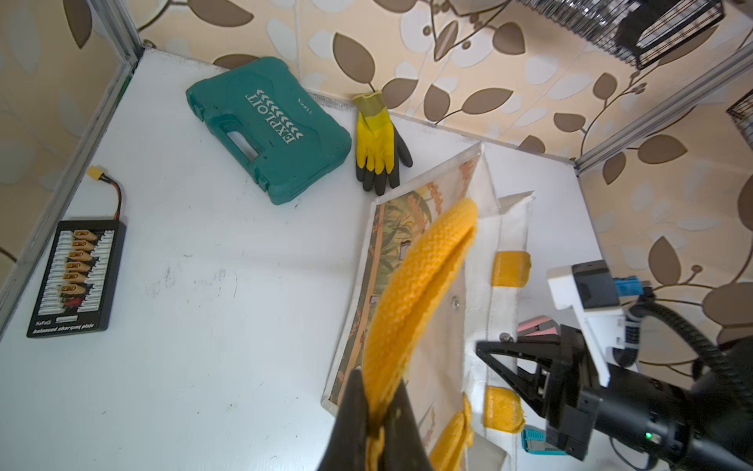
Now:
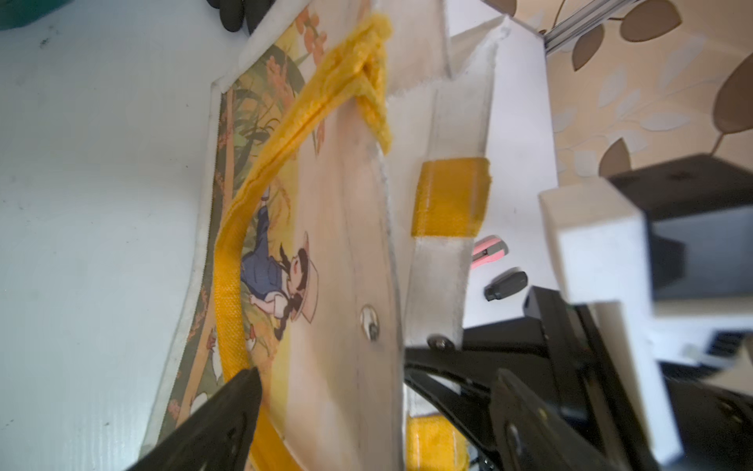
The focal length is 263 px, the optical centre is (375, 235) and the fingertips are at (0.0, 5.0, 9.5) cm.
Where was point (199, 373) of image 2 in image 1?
[355, 356]
